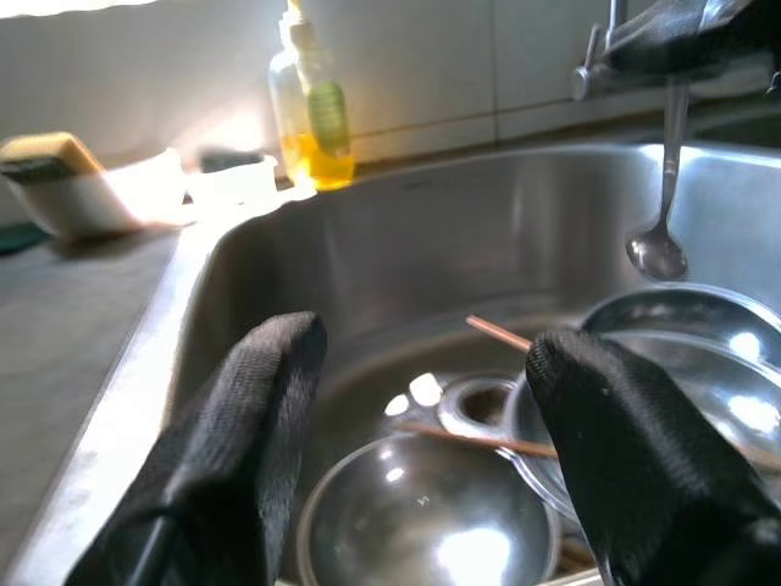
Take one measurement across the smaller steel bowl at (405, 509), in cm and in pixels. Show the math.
Real size ≈ 14.7 cm
Edge pixels: (304, 509), (550, 509)
Size in pixels = 550 − 304 = 246 px
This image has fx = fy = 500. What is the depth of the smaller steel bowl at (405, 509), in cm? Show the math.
Depth = focal length × real size / size in pixels = 500 × 14.7 / 246 = 29.9 cm
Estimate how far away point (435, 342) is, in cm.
54.2
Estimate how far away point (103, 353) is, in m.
0.240
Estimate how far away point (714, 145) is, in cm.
44.8
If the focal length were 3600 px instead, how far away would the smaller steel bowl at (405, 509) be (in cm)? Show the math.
Depth = focal length × real size / size in pixels = 3600 × 14.7 / 246 = 215.1 cm
